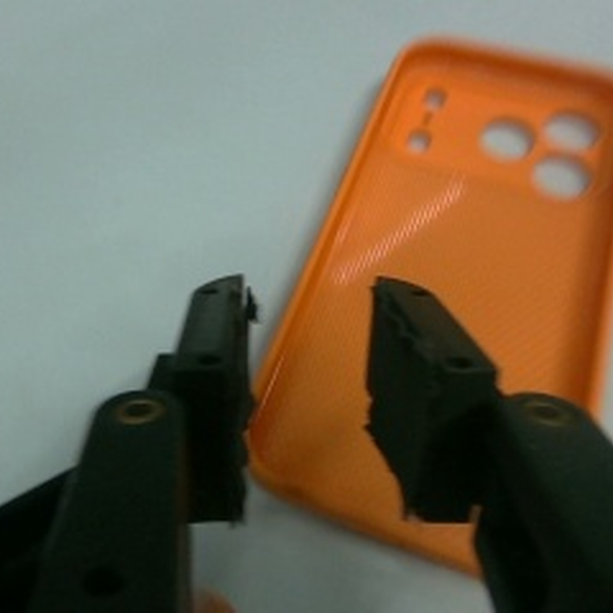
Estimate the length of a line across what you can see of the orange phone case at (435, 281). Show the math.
Actual size ≈ 7.7 cm
Edge pixels: (323, 232), (604, 354)
Size in the image = √((604 − 323)² + (354 − 232)²) = 306 px
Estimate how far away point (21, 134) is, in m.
0.192
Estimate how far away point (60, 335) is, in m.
0.152
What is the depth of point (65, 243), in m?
0.167
